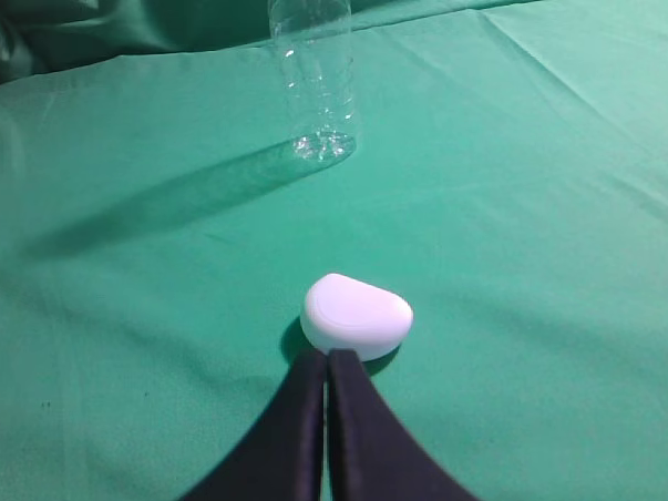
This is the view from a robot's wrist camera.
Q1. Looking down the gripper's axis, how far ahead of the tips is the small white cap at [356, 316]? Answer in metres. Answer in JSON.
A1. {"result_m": 0.138}

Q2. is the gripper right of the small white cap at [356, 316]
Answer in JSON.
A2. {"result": false}

